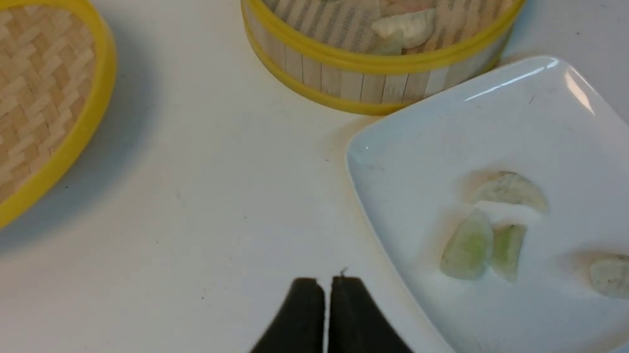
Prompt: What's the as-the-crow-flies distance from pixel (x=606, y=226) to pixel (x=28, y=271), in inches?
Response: 17.6 inches

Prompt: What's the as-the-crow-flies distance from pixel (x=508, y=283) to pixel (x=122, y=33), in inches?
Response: 16.0 inches

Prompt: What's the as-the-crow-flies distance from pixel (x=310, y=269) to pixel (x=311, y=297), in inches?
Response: 13.2 inches

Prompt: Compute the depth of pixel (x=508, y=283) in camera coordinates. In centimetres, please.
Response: 43.4 centimetres

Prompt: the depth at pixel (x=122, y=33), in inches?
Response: 21.4 inches

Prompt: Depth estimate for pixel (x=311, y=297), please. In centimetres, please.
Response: 10.4 centimetres

